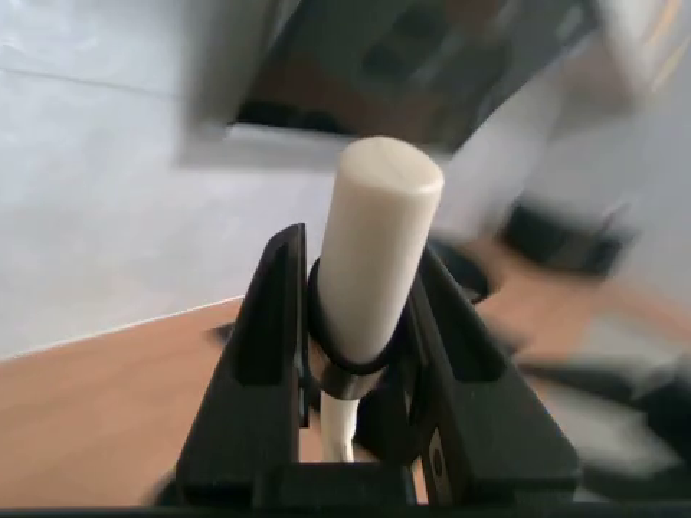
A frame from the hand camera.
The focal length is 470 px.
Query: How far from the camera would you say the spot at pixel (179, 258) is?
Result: 0.821 meters
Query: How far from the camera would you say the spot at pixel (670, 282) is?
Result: 1.981 meters
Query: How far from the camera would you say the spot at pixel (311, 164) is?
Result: 1.009 meters
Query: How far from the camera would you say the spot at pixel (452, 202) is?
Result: 1.644 meters
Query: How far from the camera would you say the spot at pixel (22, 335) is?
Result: 0.641 meters
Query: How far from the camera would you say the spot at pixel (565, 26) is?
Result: 0.983 meters
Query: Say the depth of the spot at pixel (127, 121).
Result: 0.625 meters
